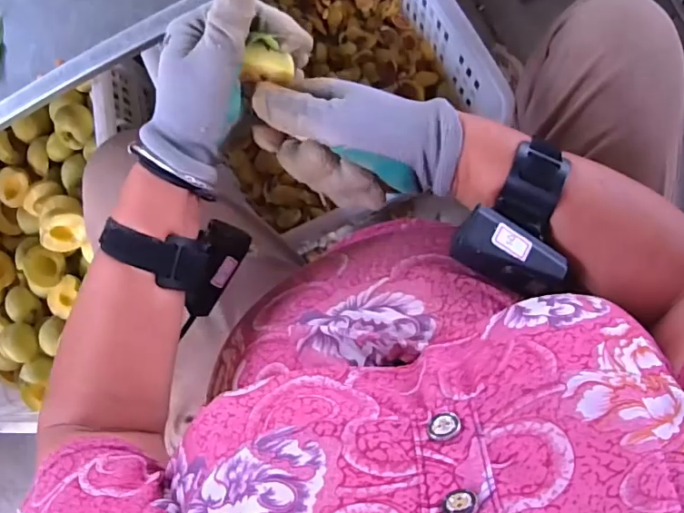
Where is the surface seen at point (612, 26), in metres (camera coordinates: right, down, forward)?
(0.225, -0.174, 0.385)

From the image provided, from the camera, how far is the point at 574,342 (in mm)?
253

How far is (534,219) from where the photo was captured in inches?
13.11

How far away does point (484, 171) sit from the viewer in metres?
0.341

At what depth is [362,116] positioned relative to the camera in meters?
0.335

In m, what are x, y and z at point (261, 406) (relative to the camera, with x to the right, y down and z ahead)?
(-0.038, 0.074, 0.267)

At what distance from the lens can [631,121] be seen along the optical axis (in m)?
0.382

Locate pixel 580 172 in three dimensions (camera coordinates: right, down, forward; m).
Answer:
(0.152, -0.048, 0.329)

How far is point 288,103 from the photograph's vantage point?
338 mm

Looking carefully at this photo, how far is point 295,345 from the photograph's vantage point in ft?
1.118

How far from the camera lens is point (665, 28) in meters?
0.373

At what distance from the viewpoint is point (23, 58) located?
0.504m
